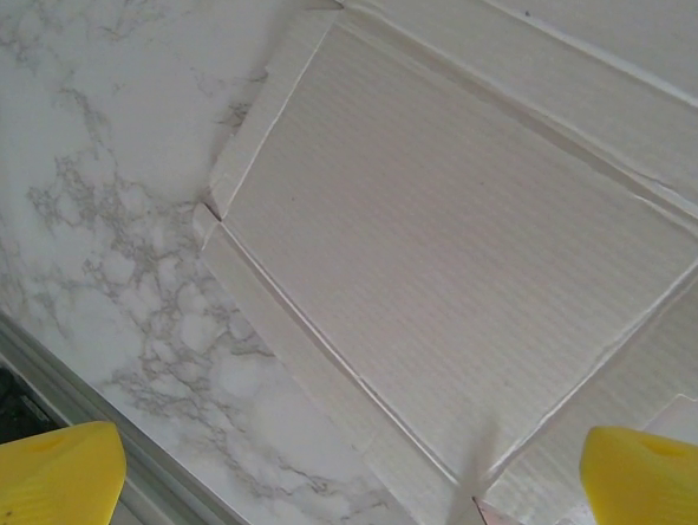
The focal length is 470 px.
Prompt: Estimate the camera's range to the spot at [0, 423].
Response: 370 millimetres

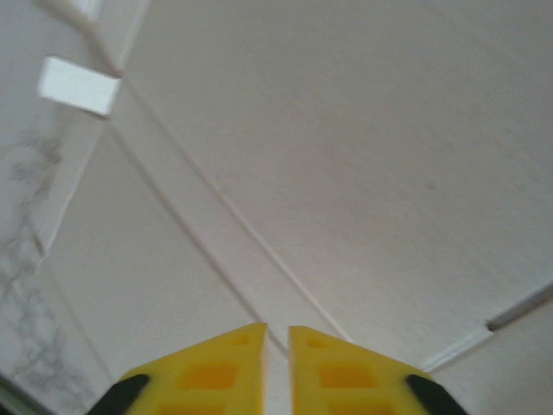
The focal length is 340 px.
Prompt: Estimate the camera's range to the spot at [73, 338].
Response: 257 millimetres

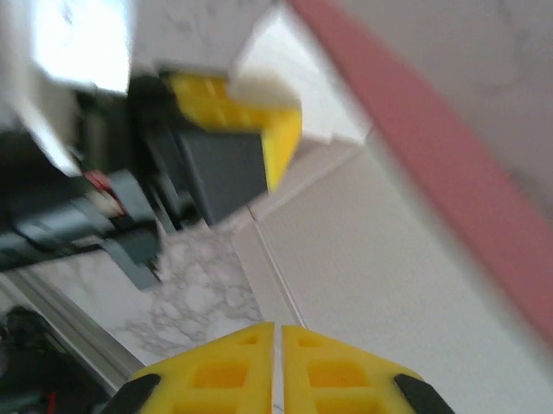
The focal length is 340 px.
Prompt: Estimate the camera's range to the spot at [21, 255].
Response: 144 millimetres

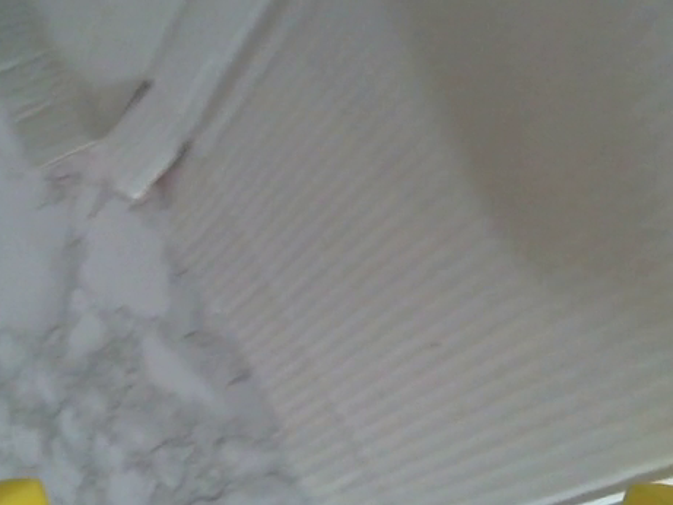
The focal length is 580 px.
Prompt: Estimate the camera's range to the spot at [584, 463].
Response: 112 millimetres

